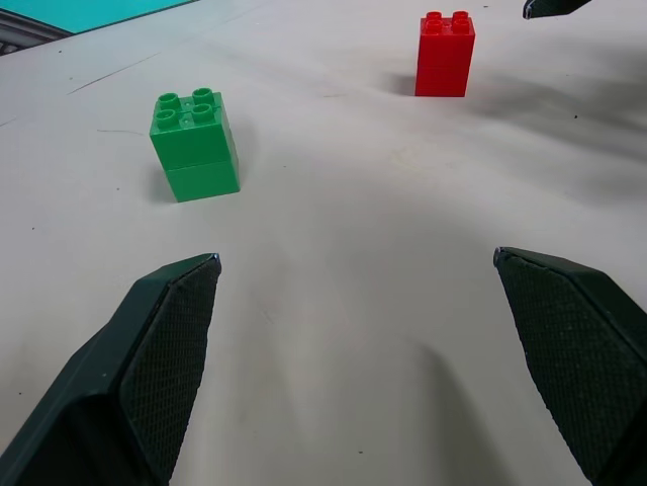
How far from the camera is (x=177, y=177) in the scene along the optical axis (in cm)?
18.0

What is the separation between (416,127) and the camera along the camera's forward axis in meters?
0.23

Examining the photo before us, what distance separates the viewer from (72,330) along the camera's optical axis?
14.6 cm

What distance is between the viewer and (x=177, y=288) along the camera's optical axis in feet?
0.25

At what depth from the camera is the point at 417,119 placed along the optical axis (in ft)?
0.77

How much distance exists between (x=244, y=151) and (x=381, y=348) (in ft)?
0.47

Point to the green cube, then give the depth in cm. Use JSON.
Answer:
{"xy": [194, 143], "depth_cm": 17.1}

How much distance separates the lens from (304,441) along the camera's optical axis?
0.11 meters

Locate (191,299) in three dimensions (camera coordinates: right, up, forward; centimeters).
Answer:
(-2.7, -1.1, 8.2)

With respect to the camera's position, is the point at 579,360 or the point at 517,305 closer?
the point at 579,360

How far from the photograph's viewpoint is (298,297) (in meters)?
0.15

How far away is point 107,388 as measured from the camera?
0.06 meters

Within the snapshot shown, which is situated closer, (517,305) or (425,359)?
(517,305)

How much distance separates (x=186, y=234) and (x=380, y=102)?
148 mm

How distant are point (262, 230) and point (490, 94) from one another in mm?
173

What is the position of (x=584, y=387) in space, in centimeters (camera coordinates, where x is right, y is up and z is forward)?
(4.5, -2.5, 6.8)

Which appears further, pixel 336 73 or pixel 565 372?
pixel 336 73

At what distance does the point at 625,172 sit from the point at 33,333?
0.26 metres
